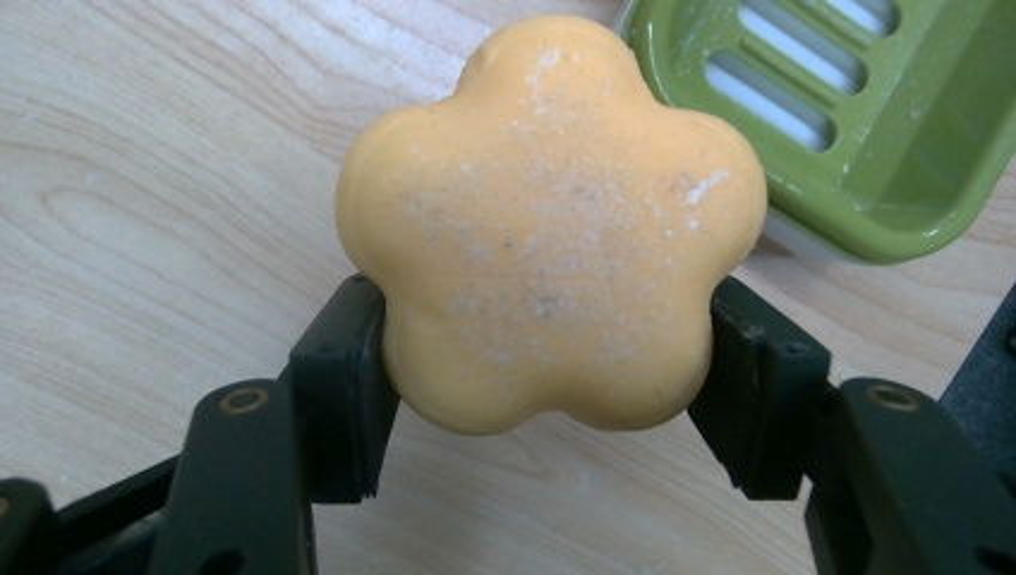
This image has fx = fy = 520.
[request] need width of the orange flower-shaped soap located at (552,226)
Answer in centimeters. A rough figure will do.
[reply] 6 cm
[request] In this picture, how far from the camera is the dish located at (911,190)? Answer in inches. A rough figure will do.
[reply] 5 in
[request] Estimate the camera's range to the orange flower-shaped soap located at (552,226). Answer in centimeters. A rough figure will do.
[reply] 7 cm
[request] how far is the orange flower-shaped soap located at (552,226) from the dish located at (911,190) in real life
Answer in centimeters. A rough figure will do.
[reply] 11 cm
